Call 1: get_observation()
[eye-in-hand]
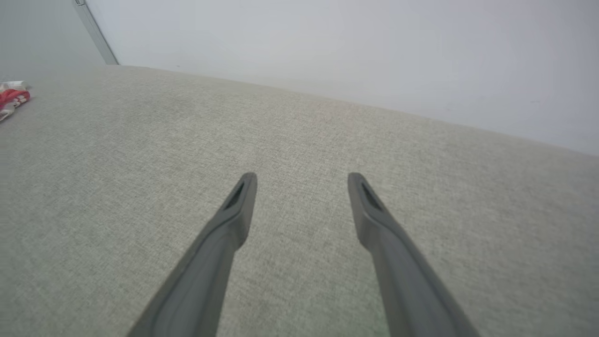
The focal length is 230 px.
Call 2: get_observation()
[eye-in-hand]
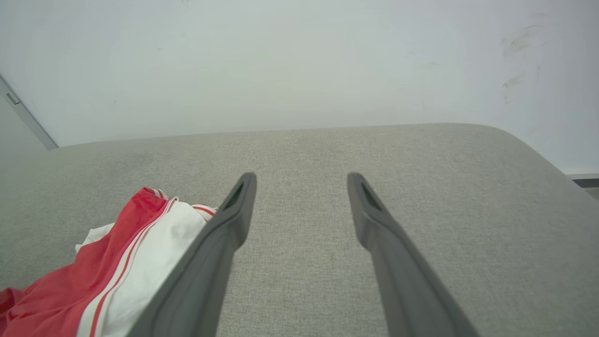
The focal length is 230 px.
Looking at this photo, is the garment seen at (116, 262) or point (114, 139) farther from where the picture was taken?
point (114, 139)
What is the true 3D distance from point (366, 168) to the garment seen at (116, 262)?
312 mm
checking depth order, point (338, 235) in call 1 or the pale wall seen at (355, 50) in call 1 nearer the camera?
point (338, 235) in call 1
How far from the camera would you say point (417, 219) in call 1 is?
150 mm
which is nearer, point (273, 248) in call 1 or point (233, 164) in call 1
point (273, 248) in call 1
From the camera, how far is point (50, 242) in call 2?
280 mm
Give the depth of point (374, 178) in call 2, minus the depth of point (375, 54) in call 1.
-67 mm
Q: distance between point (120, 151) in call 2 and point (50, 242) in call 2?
237 mm
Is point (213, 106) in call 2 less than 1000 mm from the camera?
yes
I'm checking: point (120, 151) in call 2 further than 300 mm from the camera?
yes
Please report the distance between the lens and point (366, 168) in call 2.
334 mm
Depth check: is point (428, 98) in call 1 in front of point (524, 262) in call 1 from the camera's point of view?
no
